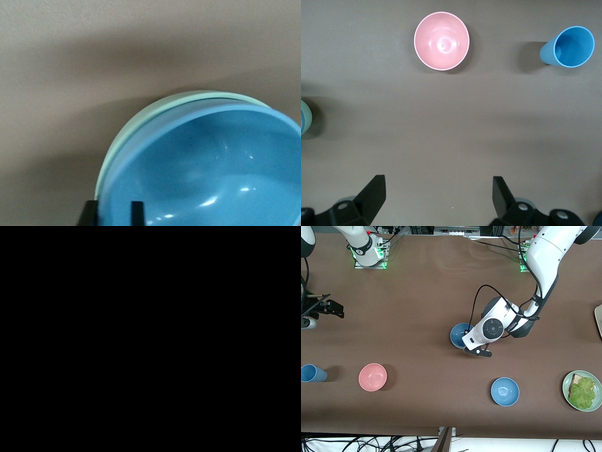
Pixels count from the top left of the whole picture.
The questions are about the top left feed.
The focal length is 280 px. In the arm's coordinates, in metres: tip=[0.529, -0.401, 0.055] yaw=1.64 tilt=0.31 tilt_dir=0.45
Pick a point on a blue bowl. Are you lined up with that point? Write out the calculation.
Blue bowl: pixel (214, 175)
Going straight down, the gripper lands at: (114, 218)
Error right in the image: about 0.083 m
Error up in the image: about -0.008 m (measured parallel to the ground, though from here the point appears above the landing spot)
Image right, in the arm's axes = (cos(yaw), sin(yaw)) = (cos(1.64), sin(1.64)) = (-0.069, 0.998)
Image up, in the arm's axes = (-sin(yaw), cos(yaw)) = (-0.998, -0.069)
Move = error right * image right + error up * image up = 0.083 * (-0.069, 0.998) + (-0.008) * (-0.998, -0.069) = (0.002, 0.083) m
New position = tip + move = (0.529, -0.401) + (0.002, 0.083) = (0.531, -0.318) m
Length of the move = sqrt(0.002^2 + 0.083^2) = 0.083 m
Lined up (within 0.02 m)? 0.083 >= 0.02, so no
